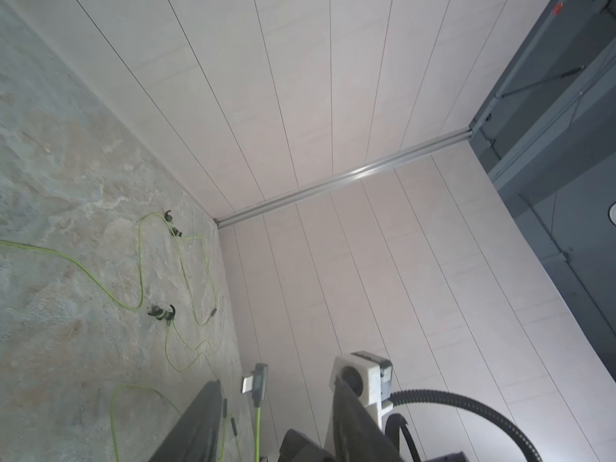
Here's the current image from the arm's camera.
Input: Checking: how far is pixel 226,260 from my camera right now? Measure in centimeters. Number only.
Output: 90.0
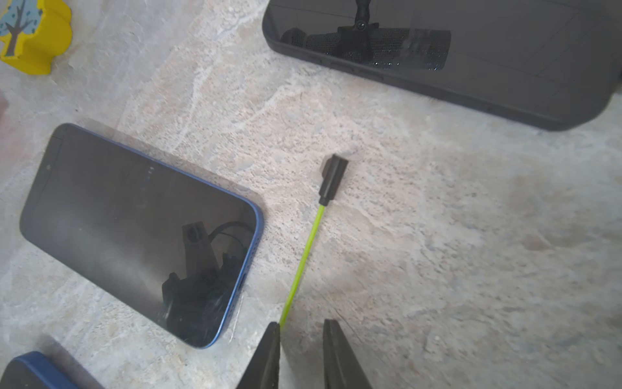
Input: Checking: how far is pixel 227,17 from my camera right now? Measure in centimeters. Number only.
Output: 13.2
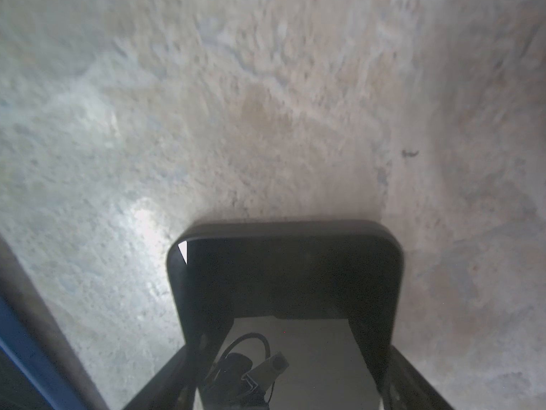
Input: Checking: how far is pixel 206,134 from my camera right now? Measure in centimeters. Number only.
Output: 6.7
